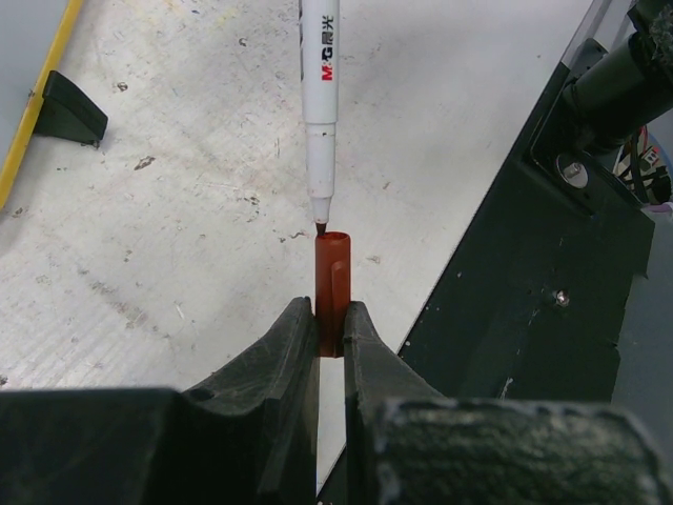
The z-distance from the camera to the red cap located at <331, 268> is 14 cm.
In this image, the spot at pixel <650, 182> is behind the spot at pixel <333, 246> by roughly 24 cm.
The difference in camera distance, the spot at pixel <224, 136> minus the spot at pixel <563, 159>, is -9 cm.
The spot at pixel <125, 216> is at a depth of 21 cm.
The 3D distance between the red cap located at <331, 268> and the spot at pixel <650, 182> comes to 37 cm.
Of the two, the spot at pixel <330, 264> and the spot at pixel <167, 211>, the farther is the spot at pixel <167, 211>.
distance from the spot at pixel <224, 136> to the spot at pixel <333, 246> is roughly 13 cm
